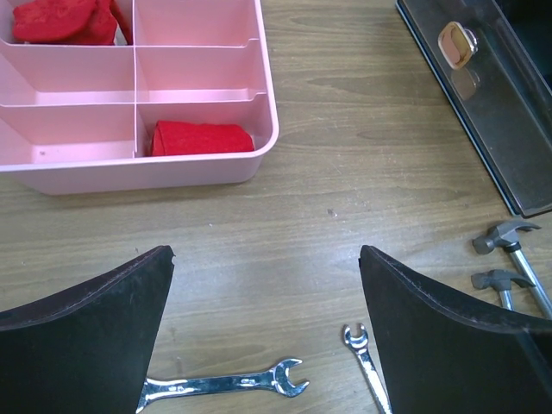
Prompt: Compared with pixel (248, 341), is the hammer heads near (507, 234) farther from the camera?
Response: Yes

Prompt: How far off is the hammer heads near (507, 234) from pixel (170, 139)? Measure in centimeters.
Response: Around 37.1 cm.

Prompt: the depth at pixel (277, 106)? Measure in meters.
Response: I'd estimate 0.390 m.

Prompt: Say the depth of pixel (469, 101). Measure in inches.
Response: It's about 15.9 in away.

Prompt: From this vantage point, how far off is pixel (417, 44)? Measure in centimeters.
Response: It's roughly 45.3 cm from the lens.

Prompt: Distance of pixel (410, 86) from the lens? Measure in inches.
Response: I'd say 17.0 in.

